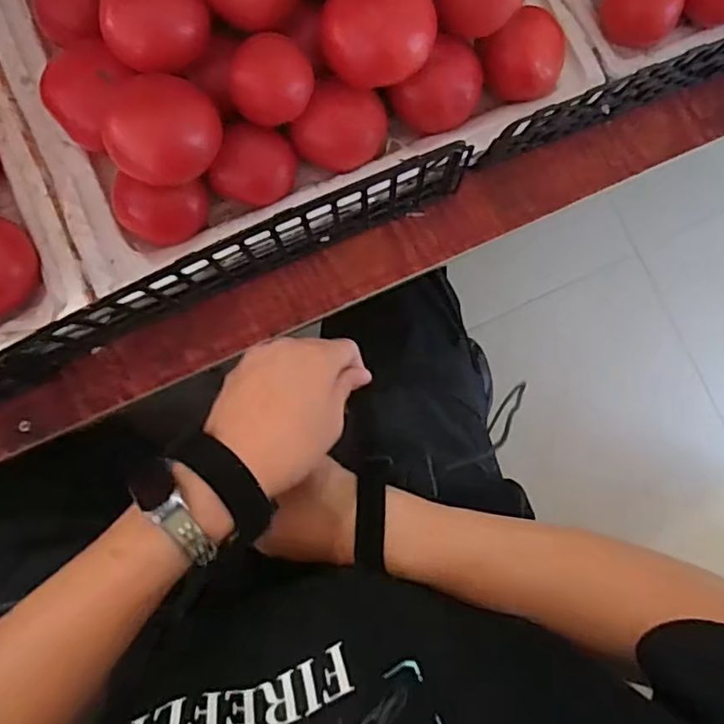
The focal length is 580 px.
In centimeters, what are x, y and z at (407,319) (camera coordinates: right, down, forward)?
(4.9, -4.8, 61.4)

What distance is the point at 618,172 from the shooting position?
1.700ft

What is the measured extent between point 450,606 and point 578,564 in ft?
0.277

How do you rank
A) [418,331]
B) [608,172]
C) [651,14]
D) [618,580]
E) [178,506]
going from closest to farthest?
1. [178,506]
2. [618,580]
3. [651,14]
4. [608,172]
5. [418,331]

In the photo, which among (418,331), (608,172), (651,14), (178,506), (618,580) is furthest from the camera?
(418,331)

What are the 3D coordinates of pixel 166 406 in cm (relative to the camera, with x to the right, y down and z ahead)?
(-17.5, 3.5, 55.0)

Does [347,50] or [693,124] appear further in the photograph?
[693,124]

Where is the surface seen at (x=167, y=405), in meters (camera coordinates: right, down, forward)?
(-0.174, 0.035, 0.551)

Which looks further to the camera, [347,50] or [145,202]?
[145,202]

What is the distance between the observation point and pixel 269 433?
365 mm

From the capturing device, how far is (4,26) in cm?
44.6

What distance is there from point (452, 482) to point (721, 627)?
24.0 cm

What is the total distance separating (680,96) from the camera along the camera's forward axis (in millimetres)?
526

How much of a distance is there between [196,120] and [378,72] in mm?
135

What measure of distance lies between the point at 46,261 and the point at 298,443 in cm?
25.4

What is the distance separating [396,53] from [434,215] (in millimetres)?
156

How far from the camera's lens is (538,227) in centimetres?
117.1

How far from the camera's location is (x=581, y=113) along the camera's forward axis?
0.454m

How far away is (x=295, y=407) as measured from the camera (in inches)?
14.76

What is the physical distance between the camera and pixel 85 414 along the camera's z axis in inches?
20.12

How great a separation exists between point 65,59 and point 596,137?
18.11 inches

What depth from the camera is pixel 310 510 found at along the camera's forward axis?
0.424 m
